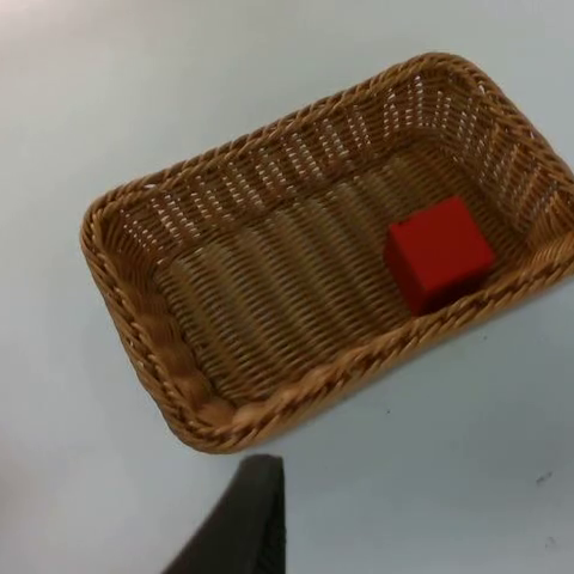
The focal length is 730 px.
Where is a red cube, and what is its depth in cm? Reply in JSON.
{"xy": [439, 256], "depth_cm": 44.4}
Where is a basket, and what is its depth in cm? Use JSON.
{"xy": [256, 304], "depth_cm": 49.2}
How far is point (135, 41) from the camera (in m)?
0.624
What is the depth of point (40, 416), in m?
0.474
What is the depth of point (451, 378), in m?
0.476
